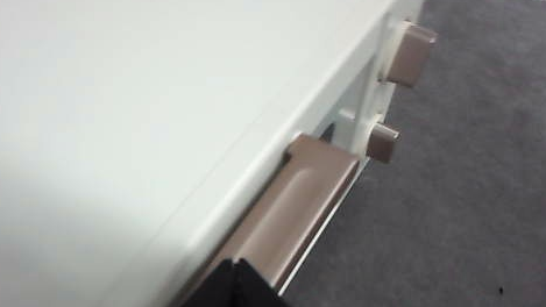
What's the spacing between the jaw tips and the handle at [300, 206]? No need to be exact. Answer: About 6 cm from the handle at [300, 206].
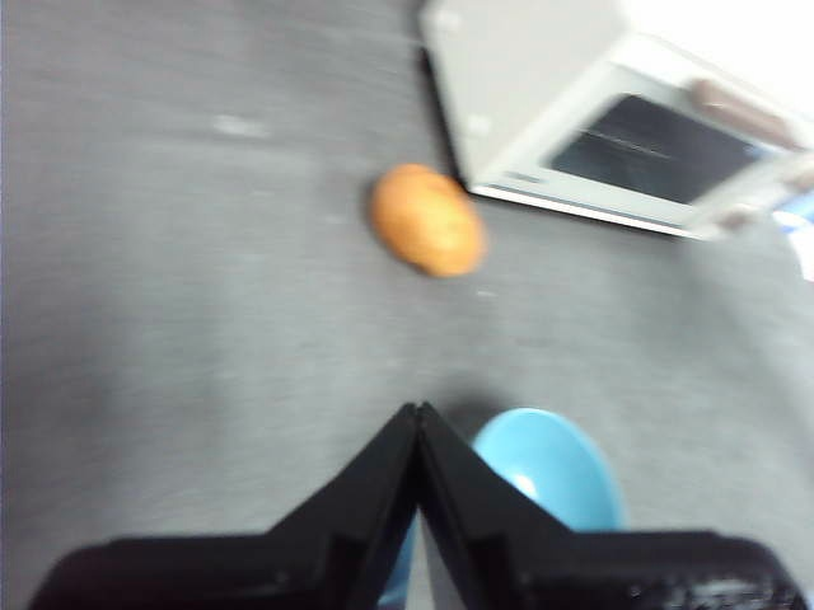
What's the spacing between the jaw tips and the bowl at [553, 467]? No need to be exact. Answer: About 30 cm from the bowl.
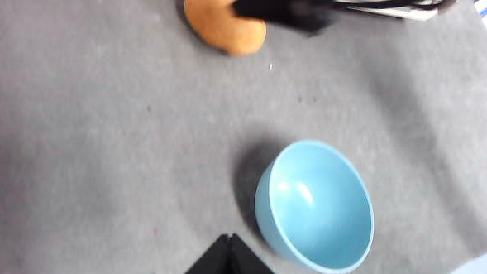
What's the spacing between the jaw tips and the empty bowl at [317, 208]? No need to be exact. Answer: About 28 cm from the empty bowl.
